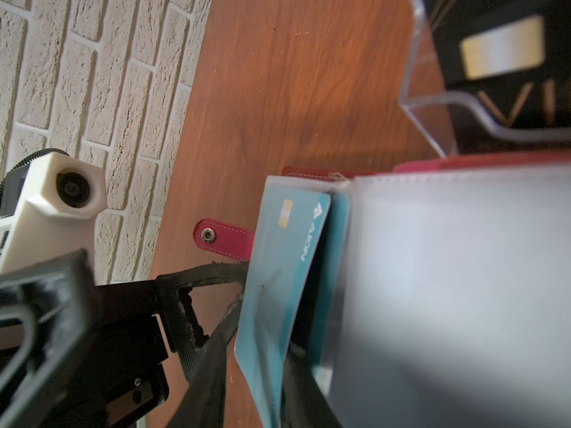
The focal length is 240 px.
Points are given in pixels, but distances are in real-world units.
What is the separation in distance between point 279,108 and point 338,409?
0.494 feet

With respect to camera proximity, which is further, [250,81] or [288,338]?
[250,81]

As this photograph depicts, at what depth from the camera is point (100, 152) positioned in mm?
404

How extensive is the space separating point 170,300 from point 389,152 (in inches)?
5.72

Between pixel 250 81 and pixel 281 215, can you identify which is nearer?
pixel 281 215

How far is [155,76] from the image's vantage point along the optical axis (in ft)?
1.421

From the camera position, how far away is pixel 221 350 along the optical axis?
0.261ft

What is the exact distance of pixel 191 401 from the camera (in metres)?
0.060

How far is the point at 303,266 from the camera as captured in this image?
0.077m

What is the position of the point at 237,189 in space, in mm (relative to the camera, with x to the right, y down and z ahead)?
(-40, -18, 193)

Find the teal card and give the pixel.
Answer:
[289,258]

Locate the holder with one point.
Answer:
[308,172]

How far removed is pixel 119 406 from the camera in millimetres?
111

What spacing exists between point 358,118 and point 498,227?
7.5cm

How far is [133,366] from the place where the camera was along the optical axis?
0.124 metres

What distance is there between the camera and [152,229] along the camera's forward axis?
0.495 meters

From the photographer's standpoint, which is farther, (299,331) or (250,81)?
(250,81)

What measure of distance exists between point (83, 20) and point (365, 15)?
0.490 metres

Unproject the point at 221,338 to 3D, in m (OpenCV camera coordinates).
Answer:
(-0.024, 0.042, 0.086)
